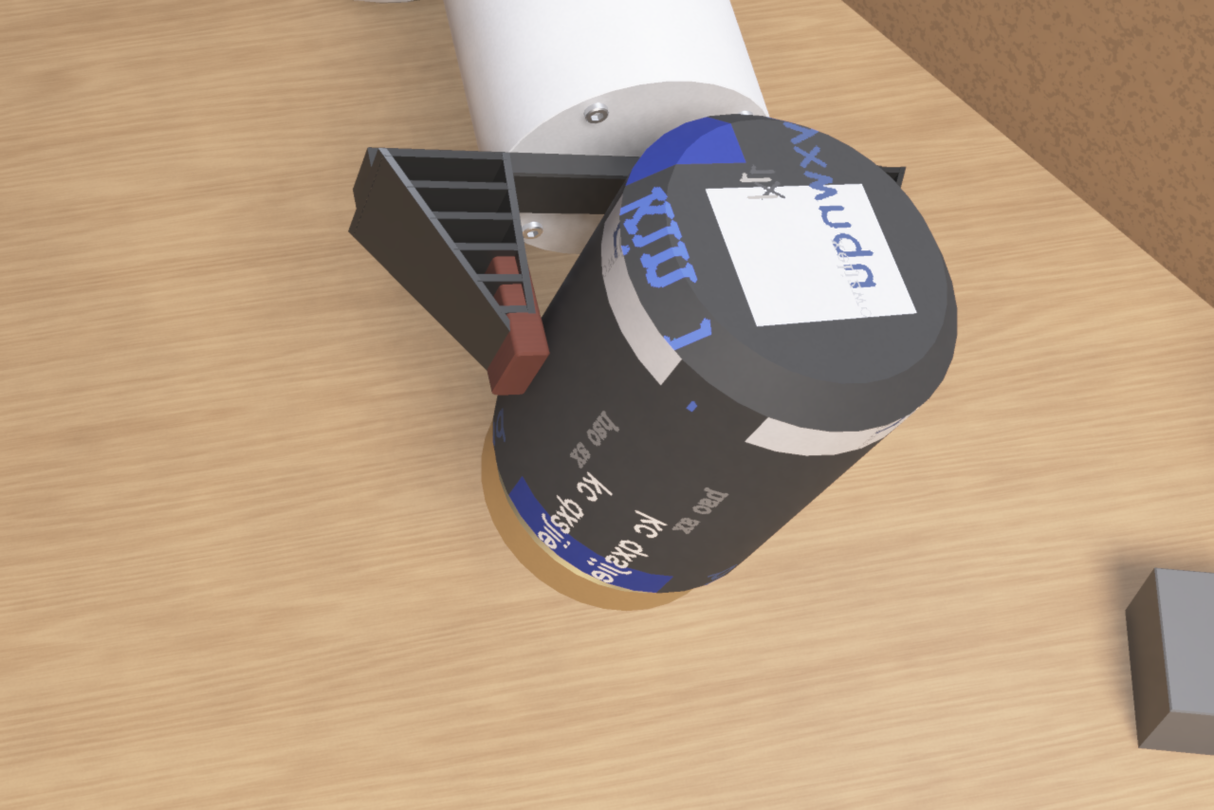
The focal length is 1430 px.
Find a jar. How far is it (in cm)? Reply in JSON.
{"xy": [716, 360], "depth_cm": 23.4}
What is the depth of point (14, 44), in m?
0.608
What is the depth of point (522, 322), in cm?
27.2
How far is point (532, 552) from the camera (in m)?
0.306
